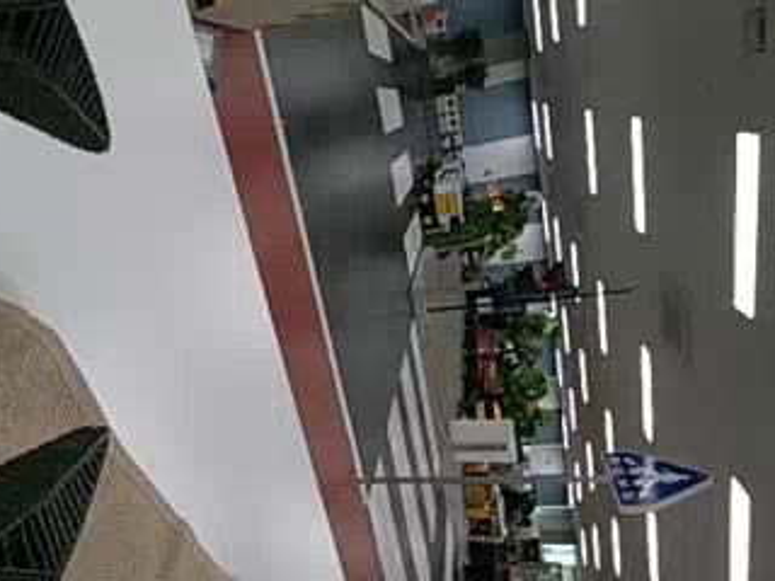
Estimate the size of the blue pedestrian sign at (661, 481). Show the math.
Actual span ≈ 50.9 cm
Edge pixels: (611, 481), (710, 481)
Span in the image = 710 - 611 = 99 px
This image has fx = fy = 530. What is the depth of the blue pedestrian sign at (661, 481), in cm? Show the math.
Distance from the camera = focal length × actual span / span in the image = 530 × 50.9 / 99 = 272.5 cm
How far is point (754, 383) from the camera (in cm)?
374.0
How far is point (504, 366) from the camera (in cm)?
1081.3
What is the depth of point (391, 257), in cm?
584.9
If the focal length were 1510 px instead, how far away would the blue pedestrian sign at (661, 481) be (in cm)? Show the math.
Distance from the camera = focal length × actual span / span in the image = 1510 × 50.9 / 99 = 776.4 cm
